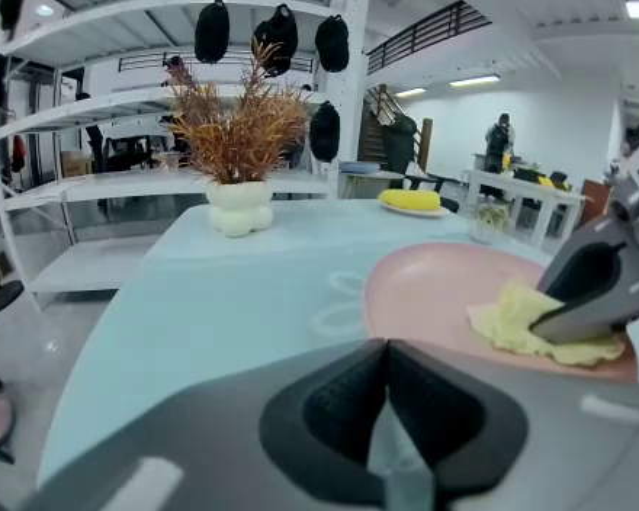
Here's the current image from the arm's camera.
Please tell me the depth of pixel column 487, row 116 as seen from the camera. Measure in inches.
Pixel column 487, row 116 sits about 113.3 in away.
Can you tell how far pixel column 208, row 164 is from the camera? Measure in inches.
Roughly 11.4 in.
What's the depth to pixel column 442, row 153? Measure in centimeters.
The depth is 409.9 cm.
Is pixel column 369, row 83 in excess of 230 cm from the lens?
yes
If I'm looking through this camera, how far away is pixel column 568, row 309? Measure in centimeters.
It's roughly 9.3 cm from the lens.
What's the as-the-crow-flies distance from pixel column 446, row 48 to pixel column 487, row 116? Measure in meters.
About 1.557 m apart.
